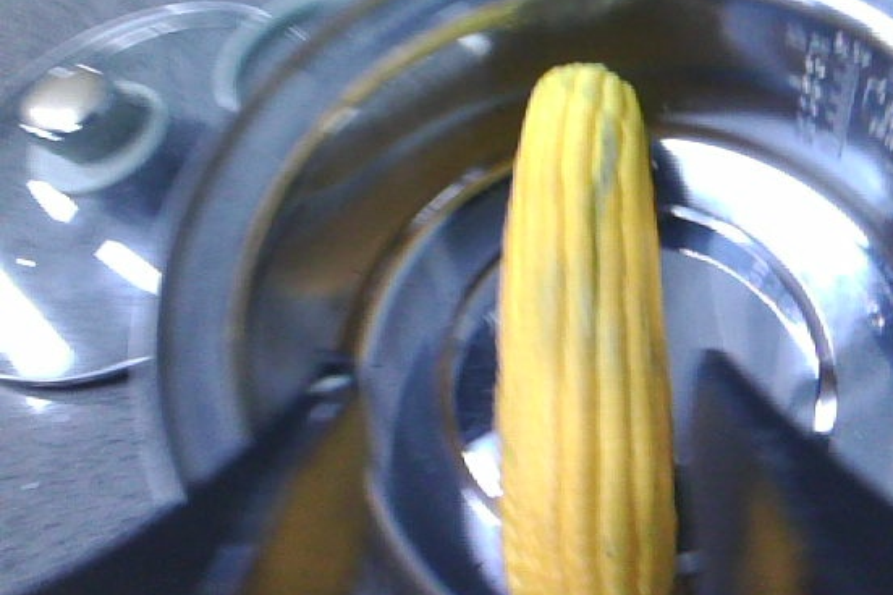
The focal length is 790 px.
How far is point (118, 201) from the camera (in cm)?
42.1
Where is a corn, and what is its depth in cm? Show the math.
Pixel: (584, 400)
Endpoints: (500, 336), (661, 329)
Size in the image = √((661 − 500)² + (336 − 329)²) = 161 px
Actual size ≈ 4.6 cm
Distance from the camera = focal length × actual size / size in the image = 790 × 4.6 / 161 = 22.6 cm
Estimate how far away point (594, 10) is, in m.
0.28
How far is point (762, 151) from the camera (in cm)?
29.0
